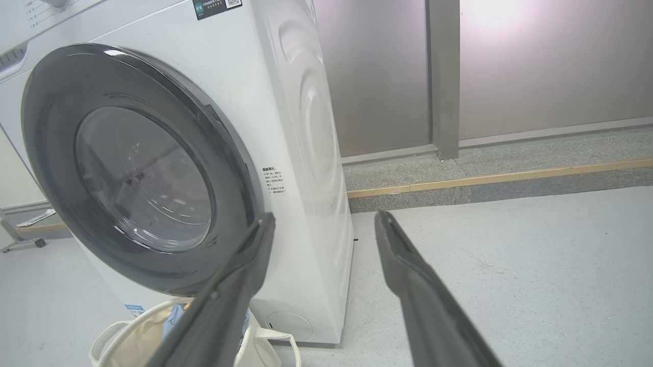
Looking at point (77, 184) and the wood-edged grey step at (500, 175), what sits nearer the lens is point (77, 184).
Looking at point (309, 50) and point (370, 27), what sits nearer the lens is point (309, 50).
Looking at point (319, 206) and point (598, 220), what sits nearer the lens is point (319, 206).
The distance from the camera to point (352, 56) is 1195 millimetres.
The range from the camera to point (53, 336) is 849 millimetres.
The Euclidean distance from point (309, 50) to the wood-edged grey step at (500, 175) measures 915 millimetres.
